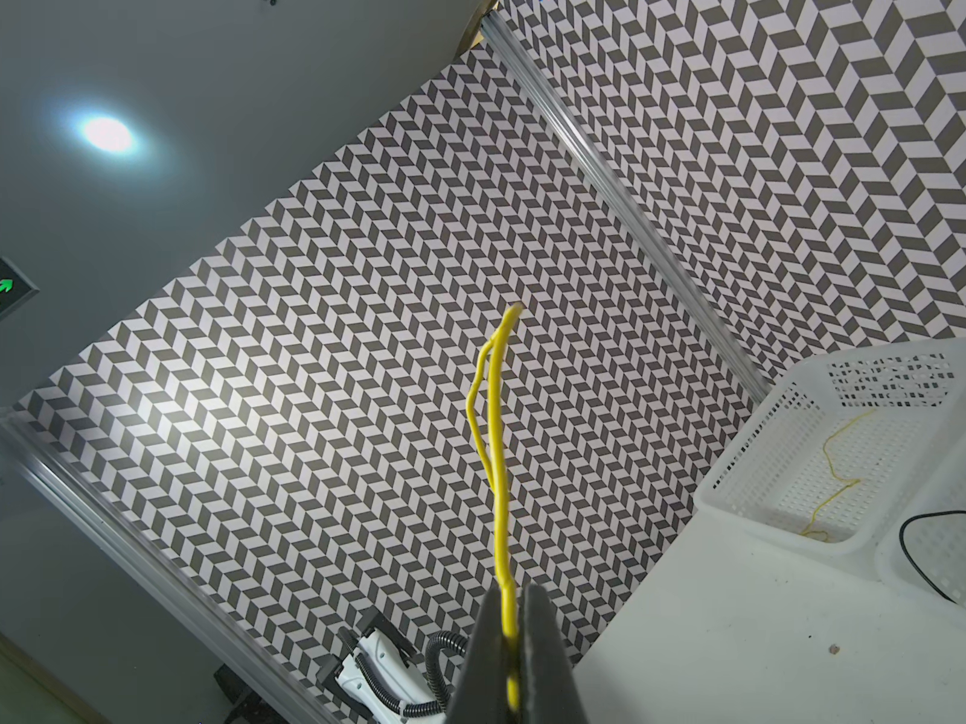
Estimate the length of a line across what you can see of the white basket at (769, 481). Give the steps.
True size ≈ 33.6 cm
Edges: (780, 544), (903, 342)
Apparent size = √((903 − 780)² + (544 − 342)²) = 237 px
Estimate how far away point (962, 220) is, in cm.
45.5
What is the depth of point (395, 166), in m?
0.745
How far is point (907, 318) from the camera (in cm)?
57.3
